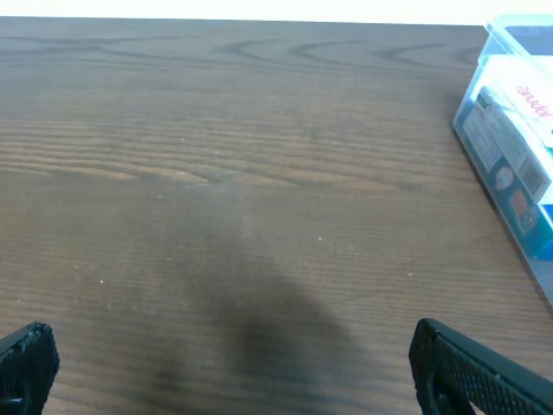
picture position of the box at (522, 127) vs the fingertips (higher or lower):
higher
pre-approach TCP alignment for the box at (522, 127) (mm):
220 right, then 6 up
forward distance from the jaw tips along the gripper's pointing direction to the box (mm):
201
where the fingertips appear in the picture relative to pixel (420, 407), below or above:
above
